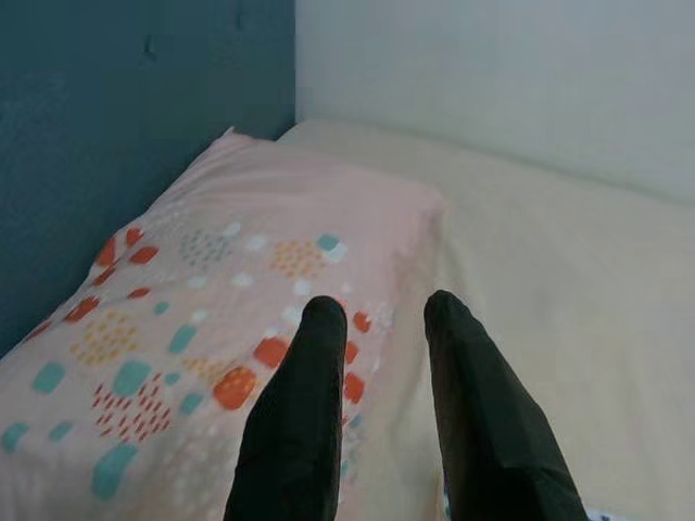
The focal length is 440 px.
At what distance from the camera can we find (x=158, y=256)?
45.6 centimetres

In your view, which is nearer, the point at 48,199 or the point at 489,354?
the point at 489,354

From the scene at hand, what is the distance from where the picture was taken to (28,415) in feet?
1.095

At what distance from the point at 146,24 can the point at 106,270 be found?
28.3cm

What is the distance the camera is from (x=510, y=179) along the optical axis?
0.871 meters

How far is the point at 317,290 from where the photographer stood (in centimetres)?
44.3

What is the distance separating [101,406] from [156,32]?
42.5 cm

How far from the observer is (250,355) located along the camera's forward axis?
0.370 metres

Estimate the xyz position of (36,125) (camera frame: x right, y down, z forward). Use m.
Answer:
(-0.287, -0.121, 0.402)

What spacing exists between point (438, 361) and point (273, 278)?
0.361m

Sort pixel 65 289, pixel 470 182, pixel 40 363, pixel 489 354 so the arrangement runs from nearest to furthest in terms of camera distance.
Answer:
pixel 489 354 → pixel 40 363 → pixel 65 289 → pixel 470 182

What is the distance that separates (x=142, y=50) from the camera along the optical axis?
507 millimetres

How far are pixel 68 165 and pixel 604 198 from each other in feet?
2.907

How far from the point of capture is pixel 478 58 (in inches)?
33.38

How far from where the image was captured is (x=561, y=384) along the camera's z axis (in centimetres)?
53.5

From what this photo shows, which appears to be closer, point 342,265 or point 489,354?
point 489,354

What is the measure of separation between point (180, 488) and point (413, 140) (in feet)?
2.609

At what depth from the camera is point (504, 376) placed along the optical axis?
0.073m

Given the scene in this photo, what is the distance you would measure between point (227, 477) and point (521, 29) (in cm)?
85.8

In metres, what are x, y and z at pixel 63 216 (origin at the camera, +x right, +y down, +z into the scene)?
(-0.296, -0.043, 0.453)

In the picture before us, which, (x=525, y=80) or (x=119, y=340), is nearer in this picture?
(x=119, y=340)

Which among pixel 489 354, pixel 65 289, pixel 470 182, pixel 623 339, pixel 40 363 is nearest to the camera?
pixel 489 354

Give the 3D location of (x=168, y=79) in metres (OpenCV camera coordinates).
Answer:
(-0.234, -0.228, 0.564)
